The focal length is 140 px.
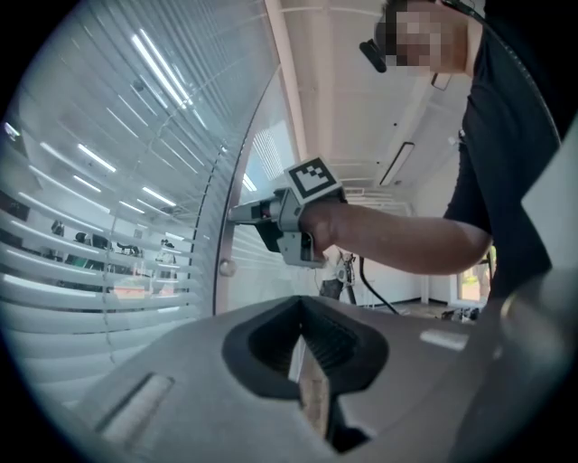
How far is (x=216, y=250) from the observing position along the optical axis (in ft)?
0.750

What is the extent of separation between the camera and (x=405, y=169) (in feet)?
8.516

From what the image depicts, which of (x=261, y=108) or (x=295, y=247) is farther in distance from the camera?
(x=261, y=108)

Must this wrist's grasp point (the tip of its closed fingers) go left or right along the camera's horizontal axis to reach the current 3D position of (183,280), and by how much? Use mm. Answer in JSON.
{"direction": "left", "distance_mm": 171}

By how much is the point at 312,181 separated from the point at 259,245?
32.3 cm

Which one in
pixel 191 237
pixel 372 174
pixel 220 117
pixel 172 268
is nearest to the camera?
pixel 172 268

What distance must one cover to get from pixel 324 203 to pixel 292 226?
0.055m

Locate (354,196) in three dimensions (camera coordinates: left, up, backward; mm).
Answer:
(-1650, 874, -3366)

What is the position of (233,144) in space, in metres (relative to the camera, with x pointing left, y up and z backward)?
(0.142, 0.207, -0.283)

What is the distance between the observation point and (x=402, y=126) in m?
1.673

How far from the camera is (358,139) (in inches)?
89.63

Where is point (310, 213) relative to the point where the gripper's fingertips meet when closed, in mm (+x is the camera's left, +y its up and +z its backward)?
(-16, 75, -71)

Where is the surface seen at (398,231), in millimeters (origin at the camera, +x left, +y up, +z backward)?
(-134, -2, -146)

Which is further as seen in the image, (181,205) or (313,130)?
(313,130)

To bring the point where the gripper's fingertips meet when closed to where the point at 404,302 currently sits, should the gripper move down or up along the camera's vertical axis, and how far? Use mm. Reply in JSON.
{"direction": "down", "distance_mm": 1824}

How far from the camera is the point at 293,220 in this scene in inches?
6.86

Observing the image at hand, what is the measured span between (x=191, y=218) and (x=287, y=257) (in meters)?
0.166

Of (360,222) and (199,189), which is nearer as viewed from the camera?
(360,222)

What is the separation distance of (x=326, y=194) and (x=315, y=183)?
0.070ft

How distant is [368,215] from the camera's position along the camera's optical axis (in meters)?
0.164

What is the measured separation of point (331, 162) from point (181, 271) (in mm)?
3450

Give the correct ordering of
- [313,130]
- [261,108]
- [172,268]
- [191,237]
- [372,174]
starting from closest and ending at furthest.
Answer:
[172,268]
[191,237]
[261,108]
[313,130]
[372,174]

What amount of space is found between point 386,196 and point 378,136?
1.765 m

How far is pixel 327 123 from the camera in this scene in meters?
2.060

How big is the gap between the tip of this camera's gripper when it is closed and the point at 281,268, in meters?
0.627

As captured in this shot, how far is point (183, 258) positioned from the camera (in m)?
0.171

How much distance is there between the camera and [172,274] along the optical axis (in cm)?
14.9
